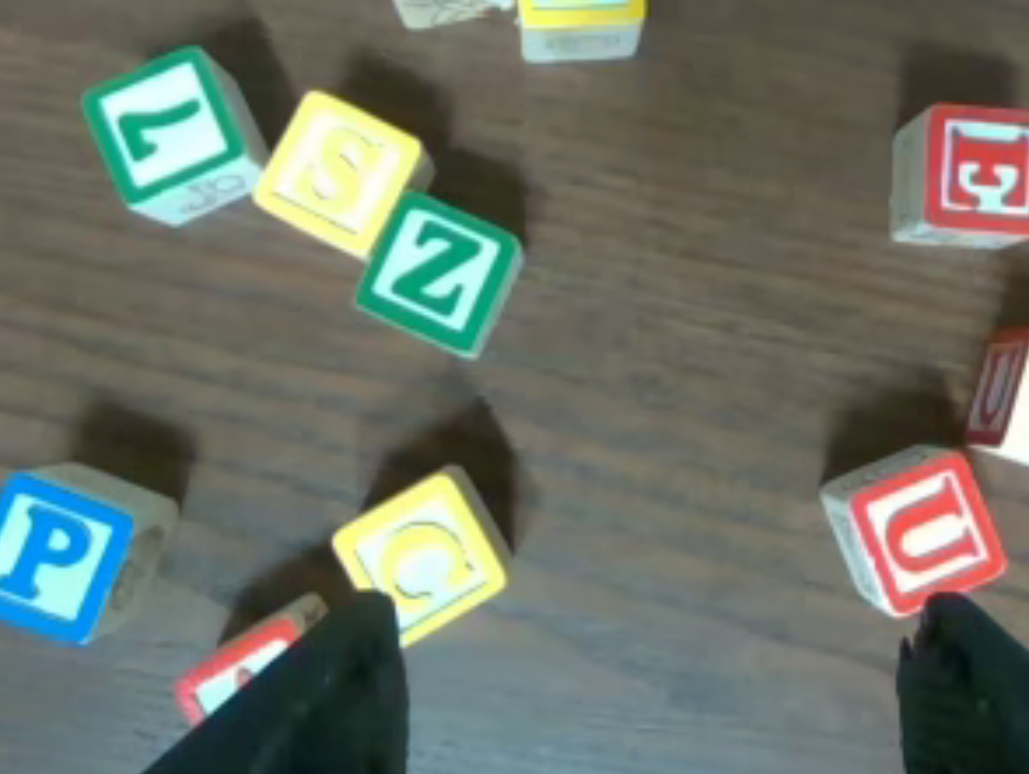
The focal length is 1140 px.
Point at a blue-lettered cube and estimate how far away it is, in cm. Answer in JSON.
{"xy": [82, 523], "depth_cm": 24.8}
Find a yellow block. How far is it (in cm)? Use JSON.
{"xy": [421, 548], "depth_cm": 25.4}
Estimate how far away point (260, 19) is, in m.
0.29
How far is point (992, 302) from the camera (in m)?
0.30
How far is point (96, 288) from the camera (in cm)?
28.4
